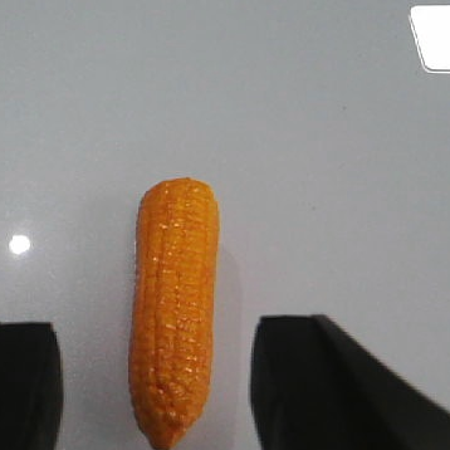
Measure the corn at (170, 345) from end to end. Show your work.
True size: about 13.5 cm
Edge pixels: (166, 449), (179, 178)
Size in pixels = sqrt((179 - 166)^2 + (449 - 178)^2) = 271 px
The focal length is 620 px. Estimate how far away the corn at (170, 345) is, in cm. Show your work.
Depth = focal length * true size / size in pixels = 620 * 13.5 / 271 = 30.9 cm
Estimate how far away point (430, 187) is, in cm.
37.0
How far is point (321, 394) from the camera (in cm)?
9.2
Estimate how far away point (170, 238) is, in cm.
30.5
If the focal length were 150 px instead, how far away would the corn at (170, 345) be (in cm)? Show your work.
Depth = focal length * true size / size in pixels = 150 * 13.5 / 271 = 7.5 cm
